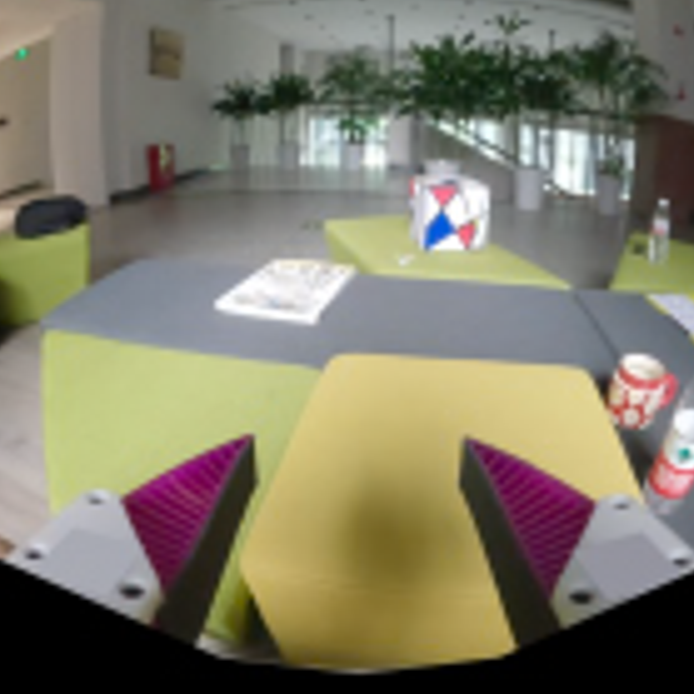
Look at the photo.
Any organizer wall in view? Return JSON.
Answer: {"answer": false}
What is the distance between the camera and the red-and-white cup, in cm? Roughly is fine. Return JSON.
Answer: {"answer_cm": 54}
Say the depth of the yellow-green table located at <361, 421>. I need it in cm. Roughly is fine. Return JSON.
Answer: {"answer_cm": 58}
